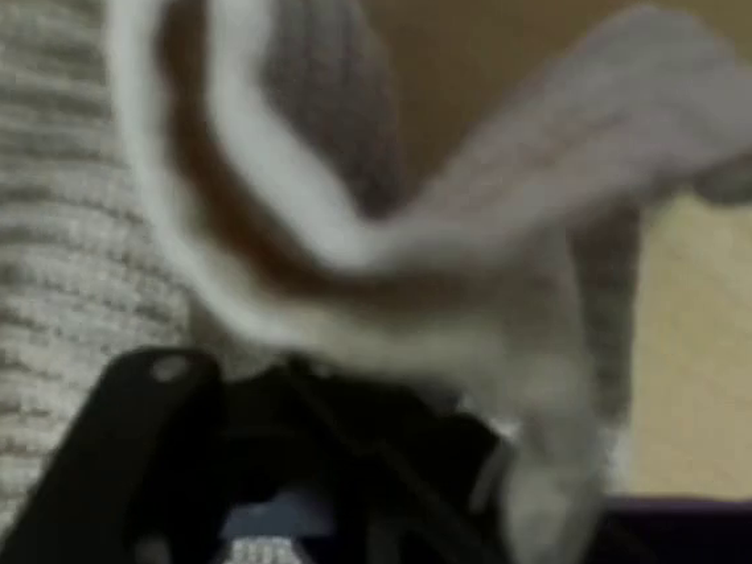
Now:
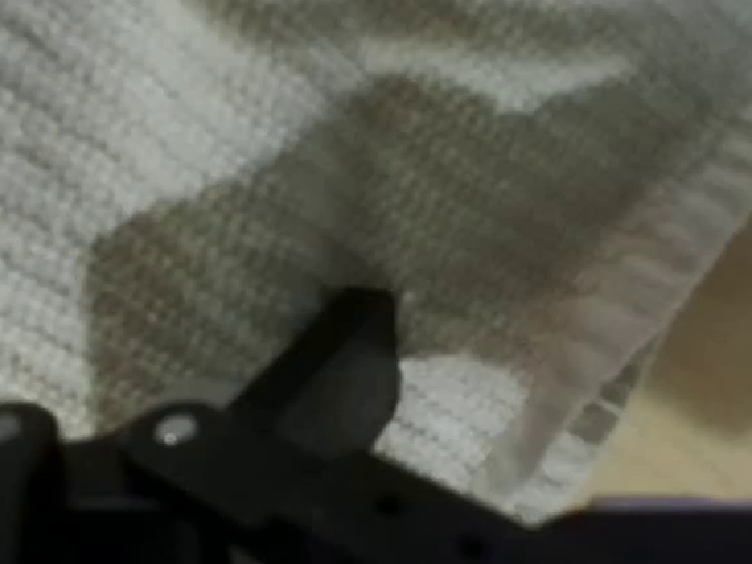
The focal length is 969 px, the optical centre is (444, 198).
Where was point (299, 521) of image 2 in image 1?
on the gripper
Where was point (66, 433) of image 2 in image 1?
on the gripper
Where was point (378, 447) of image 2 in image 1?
on the gripper
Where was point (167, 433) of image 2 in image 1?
on the gripper
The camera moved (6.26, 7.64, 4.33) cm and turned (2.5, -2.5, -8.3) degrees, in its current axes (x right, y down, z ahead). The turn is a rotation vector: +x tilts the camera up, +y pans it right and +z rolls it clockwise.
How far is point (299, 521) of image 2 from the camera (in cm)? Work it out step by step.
In image 1: it moves with the camera, so can't triangulate
Estimated depth ~ 9.8 cm
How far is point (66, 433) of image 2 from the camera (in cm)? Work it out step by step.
In image 1: it moves with the camera, so can't triangulate
Estimated depth ~ 10.4 cm
